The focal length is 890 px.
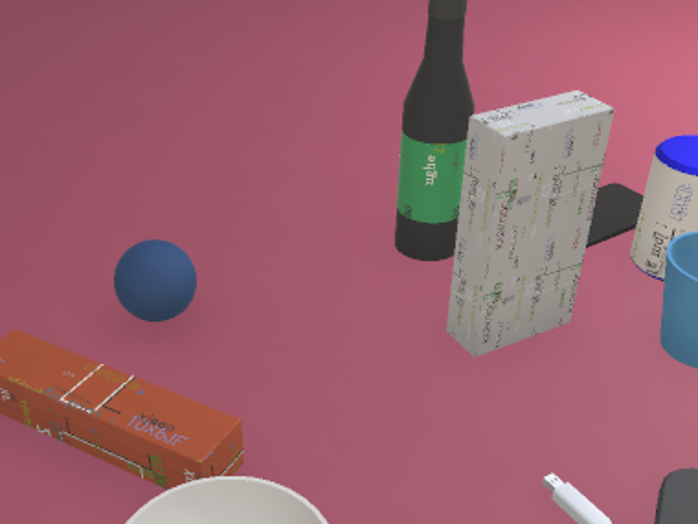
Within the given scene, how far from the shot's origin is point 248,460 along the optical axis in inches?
23.60

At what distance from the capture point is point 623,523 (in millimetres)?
564

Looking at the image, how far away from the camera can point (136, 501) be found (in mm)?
566

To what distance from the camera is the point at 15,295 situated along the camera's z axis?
2.481 feet

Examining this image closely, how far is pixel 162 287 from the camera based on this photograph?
0.689 meters

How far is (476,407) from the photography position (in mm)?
652
